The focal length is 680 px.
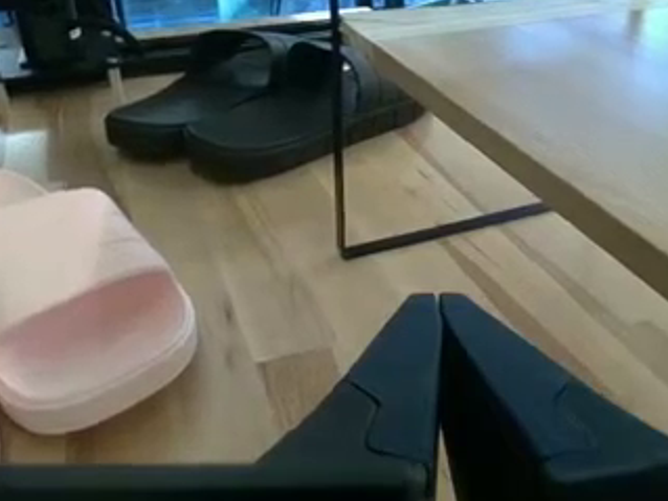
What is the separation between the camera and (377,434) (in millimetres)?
64

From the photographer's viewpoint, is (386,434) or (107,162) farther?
(107,162)

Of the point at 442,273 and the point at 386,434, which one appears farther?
the point at 442,273

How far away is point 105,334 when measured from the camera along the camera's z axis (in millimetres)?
337

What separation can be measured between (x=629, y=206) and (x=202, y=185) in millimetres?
376

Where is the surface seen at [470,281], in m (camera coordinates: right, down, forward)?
(0.079, 0.018, 0.391)

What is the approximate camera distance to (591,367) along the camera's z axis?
1.079 feet

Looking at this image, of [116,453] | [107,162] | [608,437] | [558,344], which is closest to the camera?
[608,437]

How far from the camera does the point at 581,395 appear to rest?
71mm

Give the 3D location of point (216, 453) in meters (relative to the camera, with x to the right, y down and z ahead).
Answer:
(-0.049, 0.085, 0.296)

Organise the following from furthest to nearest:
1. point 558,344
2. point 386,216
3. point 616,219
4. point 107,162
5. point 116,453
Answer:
point 107,162, point 386,216, point 558,344, point 116,453, point 616,219

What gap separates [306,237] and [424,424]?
37.6 cm

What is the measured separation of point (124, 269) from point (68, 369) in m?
0.05

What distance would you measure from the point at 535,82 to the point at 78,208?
0.23 meters

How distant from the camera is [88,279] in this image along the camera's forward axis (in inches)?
12.65

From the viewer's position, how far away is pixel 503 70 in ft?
0.86

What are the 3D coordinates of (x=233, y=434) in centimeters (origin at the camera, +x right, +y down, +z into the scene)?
(-4.3, 8.0, 30.5)

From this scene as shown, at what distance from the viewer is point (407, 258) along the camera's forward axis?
1.360 ft

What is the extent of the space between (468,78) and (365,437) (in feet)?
0.70

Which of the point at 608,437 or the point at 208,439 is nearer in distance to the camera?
the point at 608,437

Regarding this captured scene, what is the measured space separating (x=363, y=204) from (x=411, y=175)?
0.186ft

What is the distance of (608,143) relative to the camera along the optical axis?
0.20 m

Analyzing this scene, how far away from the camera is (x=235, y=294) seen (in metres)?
0.39
